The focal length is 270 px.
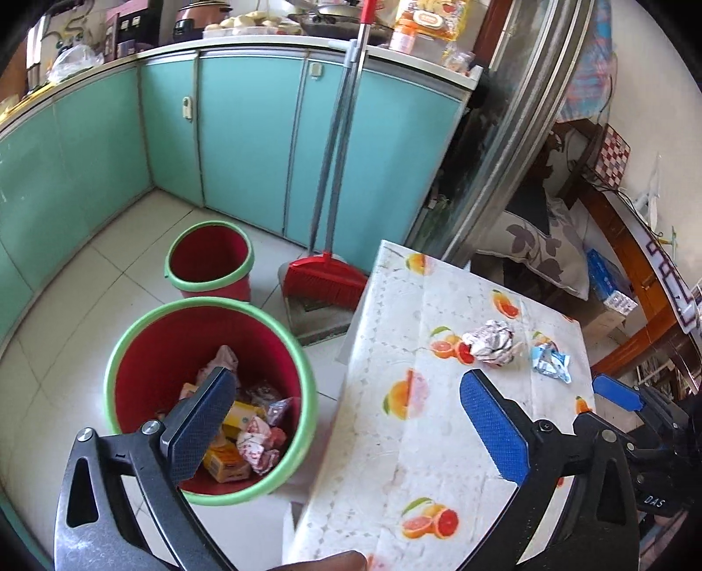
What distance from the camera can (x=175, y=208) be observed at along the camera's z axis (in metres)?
1.075

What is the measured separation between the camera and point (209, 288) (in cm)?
57.4

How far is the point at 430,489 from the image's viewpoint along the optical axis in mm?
243

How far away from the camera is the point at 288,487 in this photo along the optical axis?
0.552 metres

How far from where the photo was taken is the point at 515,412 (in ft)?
0.237

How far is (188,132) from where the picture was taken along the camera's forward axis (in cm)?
79.0

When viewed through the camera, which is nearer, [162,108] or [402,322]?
[402,322]

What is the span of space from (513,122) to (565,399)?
19.64 inches

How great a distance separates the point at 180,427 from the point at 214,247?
2.608ft

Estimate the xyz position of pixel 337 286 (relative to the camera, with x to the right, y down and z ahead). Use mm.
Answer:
(-26, -7, 836)

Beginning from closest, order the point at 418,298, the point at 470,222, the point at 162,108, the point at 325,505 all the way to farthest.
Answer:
the point at 325,505, the point at 418,298, the point at 470,222, the point at 162,108

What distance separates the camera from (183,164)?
0.921 meters

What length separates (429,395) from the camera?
32.3cm

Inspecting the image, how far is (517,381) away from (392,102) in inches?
26.37

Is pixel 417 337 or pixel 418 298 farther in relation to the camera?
pixel 418 298

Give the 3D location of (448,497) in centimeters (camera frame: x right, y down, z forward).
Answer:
(12.5, 25.3, 23.7)

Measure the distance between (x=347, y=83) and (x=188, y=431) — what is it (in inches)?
24.11

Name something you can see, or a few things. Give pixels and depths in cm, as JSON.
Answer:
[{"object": "teal cabinets", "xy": [246, 145], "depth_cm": 78.1}, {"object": "blue-white packet", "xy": [551, 363], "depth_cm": 39.1}, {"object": "smaller red bucket", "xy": [211, 264], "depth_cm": 78.8}, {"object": "fruit-print tablecloth", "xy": [439, 439], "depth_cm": 28.6}, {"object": "crumpled silver wrapper", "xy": [492, 341], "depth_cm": 33.4}]
